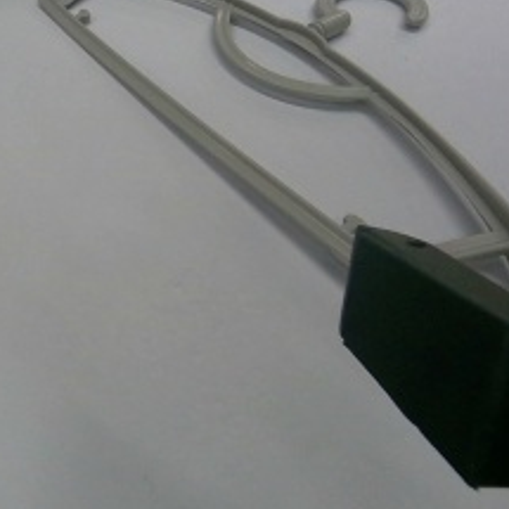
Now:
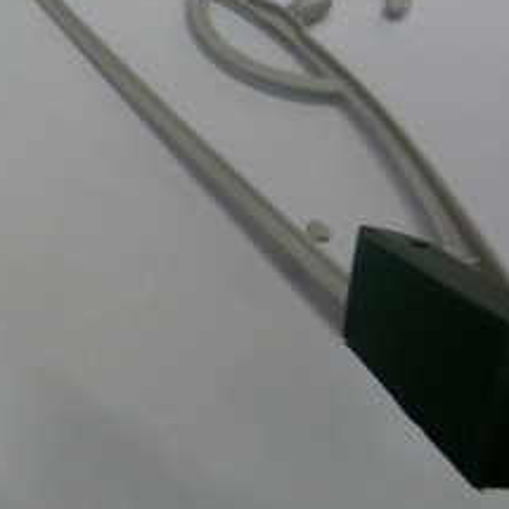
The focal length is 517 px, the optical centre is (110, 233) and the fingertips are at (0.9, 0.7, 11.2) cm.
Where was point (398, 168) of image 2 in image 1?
[429, 164]
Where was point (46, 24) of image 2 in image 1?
[80, 57]
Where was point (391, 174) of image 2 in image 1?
[423, 169]
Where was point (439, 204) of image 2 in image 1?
[474, 195]
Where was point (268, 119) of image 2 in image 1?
[296, 127]
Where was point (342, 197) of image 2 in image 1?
[375, 193]
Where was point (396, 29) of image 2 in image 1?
[416, 39]
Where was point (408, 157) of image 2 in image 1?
[438, 153]
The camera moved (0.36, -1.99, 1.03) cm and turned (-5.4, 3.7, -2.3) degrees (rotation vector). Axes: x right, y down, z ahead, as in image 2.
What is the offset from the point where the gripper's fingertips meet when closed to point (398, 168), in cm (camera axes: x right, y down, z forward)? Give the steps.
Match in image 1: (429, 164)
Lens distortion: small
Without the rotation = (429, 164) rotated by (5.4, -3.7, 2.3) degrees = (393, 129)
Shift in y = 129 - 168 = -39 px
Pixels from centre = 129 - 233 = -104 px
Depth = (focal length × move down - pixels from centre × move ahead) / shift = (517 × (-1.99) - (-104) × 1.03) / (-39) = (-1028.83 - (-107.12)) / (-39) = -921.71 / (-39) = 23.6 cm
Right of the camera = (x - centre x) × depth / focal length = (398 - 110) × 23.6 / 517 = 13.1 cm
Down from the camera = (y - centre y) × depth / focal length = (168 - 233) × 23.6 / 517 = -3.0 cm
From the fingertips = (right, down, depth) - fingertips = (13.1, -3.0, 23.6) - (0.9, 0.7, 11.2) = (12.2, -3.7, 12.4) cm
Between the fingers? no
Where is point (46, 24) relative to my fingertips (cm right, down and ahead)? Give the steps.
Match in image 1: (80, 57)
Lens distortion: small
Without the rotation = (80, 57) rotated by (5.4, -3.7, 2.3) degrees = (53, -2)
Shift in y = -2 - 24 = -26 px
Pixels from centre = -2 - 233 = -235 px
Depth = (focal length × move down - pixels from centre × move ahead) / shift = (517 × (-1.99) - (-235) × 1.03) / (-26) = (-1028.83 - (-242.05)) / (-26) = -786.78 / (-26) = 30.3 cm
Right of the camera = (x - centre x) × depth / focal length = (46 - 110) × 30.3 / 517 = -3.8 cm
Down from the camera = (y - centre y) × depth / focal length = (24 - 233) × 30.3 / 517 = -12.2 cm
From the fingertips = (right, down, depth) - fingertips = (-3.8, -12.2, 30.3) - (0.9, 0.7, 11.2) = (-4.7, -12.9, 19.1) cm
Between the fingers? no
